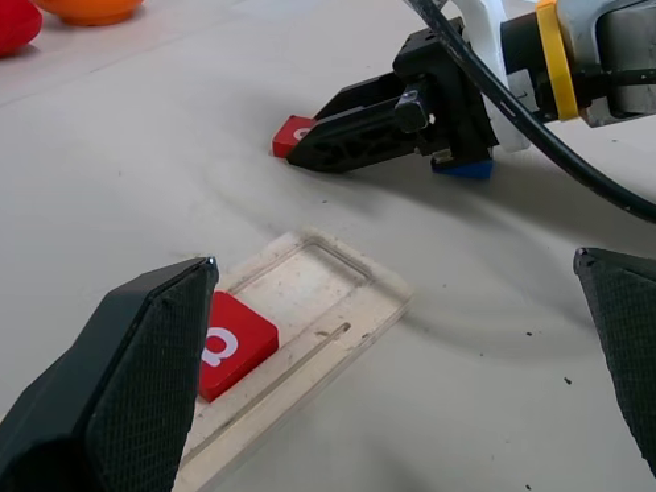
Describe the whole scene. A pale surface holds a shallow wooden tray with a red tile bearing a white letter in it. Behind it, another robot gripper with black fingers is at a second red tile, with a bit of a blue object visible beneath the gripper. Dark gripper fingers frame the view at the left and right, and parts of a red object and an orange object show in the top left corner.
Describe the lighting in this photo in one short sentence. The scene is evenly lit, with soft shadows on the pale surface.
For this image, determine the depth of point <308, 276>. 20.9 centimeters.
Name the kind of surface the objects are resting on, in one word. Table
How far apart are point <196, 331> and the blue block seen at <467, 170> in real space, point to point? 20.1 centimeters.
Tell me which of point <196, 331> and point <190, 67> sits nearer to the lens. Point <196, 331>.
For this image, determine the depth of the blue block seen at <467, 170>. 26.3 centimeters.
